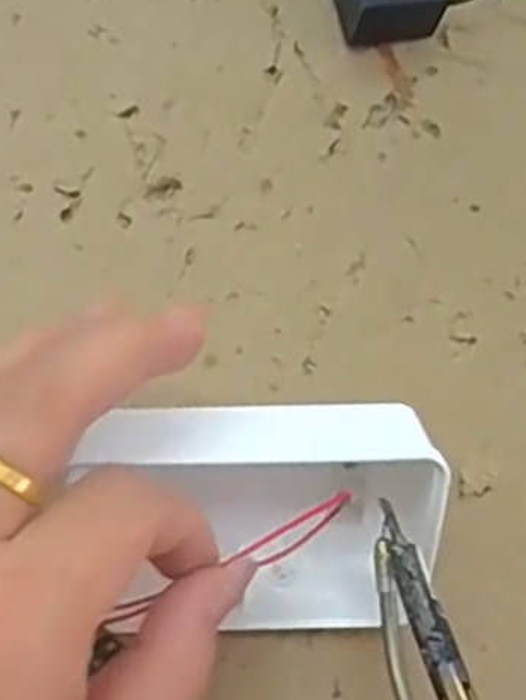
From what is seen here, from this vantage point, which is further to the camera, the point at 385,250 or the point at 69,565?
the point at 385,250

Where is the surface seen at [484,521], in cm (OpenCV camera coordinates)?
(6.1, 4.7, 26.3)

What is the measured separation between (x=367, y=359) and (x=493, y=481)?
0.161 feet

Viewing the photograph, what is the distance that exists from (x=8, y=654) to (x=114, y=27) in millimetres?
220

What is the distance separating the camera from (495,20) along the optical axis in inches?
12.72

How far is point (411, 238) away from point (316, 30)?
0.250 ft

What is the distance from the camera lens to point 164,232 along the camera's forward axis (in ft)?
0.94

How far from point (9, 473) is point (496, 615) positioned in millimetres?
145

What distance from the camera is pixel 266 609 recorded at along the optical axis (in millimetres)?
238

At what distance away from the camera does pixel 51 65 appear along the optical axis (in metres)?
0.30

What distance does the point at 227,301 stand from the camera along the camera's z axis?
0.922ft

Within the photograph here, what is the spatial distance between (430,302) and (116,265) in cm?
9.2

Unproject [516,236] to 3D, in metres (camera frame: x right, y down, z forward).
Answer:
(0.075, -0.033, 0.296)

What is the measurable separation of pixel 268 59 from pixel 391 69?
39 mm

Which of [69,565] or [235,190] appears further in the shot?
[235,190]

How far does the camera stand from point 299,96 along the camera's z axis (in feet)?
1.01

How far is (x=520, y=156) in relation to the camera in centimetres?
30.6

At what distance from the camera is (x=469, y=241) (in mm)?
295

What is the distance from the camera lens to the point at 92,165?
11.54 inches

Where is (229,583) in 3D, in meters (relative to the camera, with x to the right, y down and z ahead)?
(-0.007, 0.051, 0.205)
